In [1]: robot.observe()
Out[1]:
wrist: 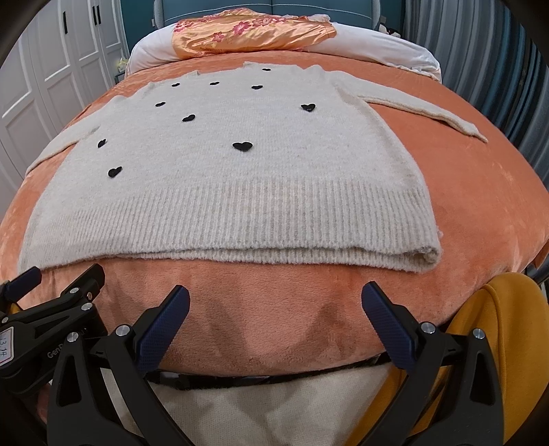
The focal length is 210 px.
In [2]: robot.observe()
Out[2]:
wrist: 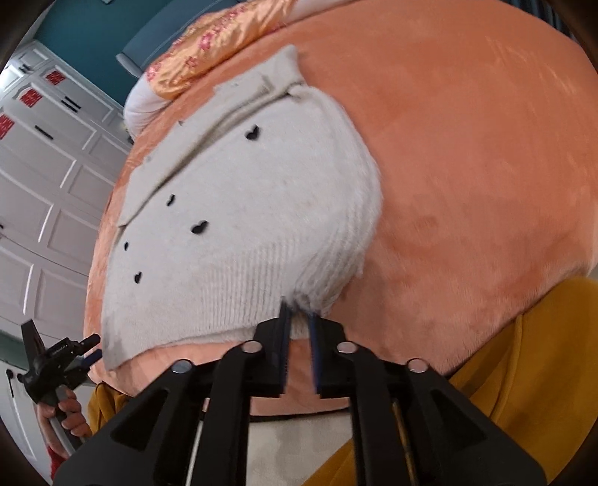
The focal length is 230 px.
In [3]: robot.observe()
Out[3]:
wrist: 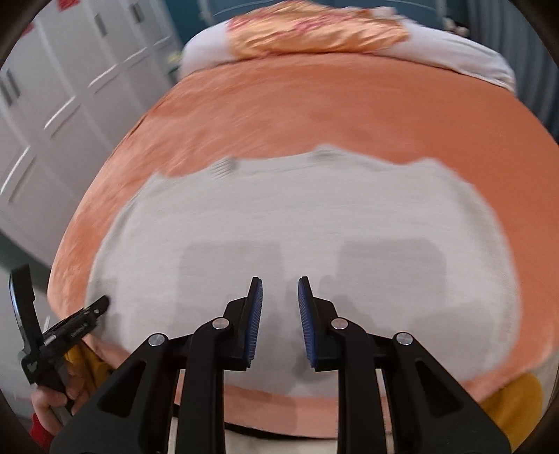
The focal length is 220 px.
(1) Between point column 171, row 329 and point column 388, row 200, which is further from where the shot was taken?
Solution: Point column 388, row 200.
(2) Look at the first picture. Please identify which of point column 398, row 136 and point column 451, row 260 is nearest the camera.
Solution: Point column 451, row 260.
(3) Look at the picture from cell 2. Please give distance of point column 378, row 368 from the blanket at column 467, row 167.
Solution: 142 millimeters.
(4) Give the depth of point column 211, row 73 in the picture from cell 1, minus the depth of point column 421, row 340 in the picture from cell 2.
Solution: 272 millimeters.
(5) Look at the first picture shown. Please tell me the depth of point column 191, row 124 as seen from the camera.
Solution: 207 millimeters.
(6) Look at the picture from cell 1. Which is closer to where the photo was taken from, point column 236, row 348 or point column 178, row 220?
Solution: Point column 236, row 348.
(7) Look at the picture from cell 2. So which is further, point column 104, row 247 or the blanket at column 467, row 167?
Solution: Point column 104, row 247.
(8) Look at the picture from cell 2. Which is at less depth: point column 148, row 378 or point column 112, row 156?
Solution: Point column 148, row 378.
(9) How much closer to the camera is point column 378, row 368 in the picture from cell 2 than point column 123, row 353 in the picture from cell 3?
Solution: 108 millimeters.
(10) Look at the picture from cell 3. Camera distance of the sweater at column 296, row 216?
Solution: 221 millimeters.
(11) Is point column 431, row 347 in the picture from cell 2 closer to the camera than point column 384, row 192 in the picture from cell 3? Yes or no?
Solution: Yes.
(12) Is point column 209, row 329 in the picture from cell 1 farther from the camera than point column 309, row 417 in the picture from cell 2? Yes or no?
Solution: No.
